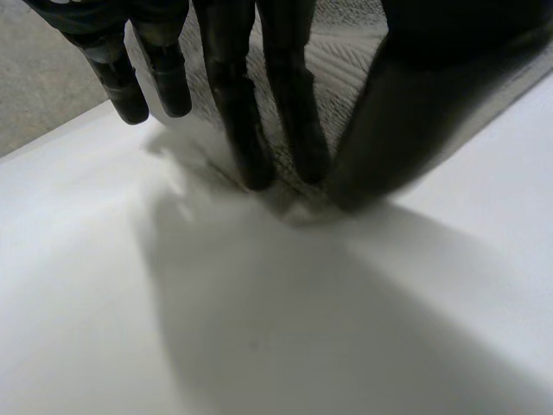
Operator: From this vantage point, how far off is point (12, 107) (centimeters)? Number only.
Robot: 52
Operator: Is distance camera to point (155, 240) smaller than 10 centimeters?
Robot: No.
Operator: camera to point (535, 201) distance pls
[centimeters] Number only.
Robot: 11
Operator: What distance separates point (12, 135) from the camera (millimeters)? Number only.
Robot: 535
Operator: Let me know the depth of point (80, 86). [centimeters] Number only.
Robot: 55
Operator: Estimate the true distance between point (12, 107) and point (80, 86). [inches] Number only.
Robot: 4
